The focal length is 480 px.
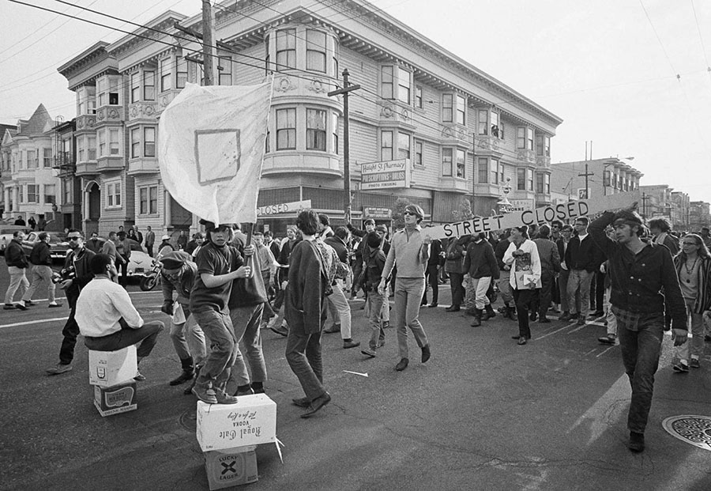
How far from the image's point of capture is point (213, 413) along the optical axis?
343 centimetres

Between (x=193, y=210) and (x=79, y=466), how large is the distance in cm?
219

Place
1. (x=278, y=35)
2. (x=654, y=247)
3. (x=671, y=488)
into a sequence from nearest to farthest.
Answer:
(x=671, y=488) → (x=654, y=247) → (x=278, y=35)

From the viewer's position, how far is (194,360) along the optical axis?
19.0 feet

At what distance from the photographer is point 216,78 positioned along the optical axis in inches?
847

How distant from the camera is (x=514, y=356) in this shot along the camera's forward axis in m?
7.09

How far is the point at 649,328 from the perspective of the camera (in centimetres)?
429

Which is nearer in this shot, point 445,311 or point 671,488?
point 671,488

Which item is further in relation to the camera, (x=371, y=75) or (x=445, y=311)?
(x=371, y=75)

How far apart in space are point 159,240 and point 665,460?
2973cm

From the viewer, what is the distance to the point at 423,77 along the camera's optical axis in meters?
29.5

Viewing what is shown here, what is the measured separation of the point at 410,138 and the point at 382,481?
2607 cm

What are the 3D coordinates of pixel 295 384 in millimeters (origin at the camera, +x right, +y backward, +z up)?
(-708, -5746, -1651)

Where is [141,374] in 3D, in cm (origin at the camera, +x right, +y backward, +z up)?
(-268, -607, -161)

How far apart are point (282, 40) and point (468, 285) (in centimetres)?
1670

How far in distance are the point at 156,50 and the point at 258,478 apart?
30.4 m

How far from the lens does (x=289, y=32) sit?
22359mm

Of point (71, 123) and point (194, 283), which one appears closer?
point (194, 283)

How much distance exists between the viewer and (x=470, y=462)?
3824 mm

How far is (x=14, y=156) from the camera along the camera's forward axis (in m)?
49.5

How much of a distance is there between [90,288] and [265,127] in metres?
2.50

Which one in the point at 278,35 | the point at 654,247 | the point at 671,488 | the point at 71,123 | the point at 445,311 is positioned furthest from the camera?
the point at 71,123

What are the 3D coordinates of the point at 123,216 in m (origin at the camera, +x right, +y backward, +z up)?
(-15.41, -32.16, 1.94)
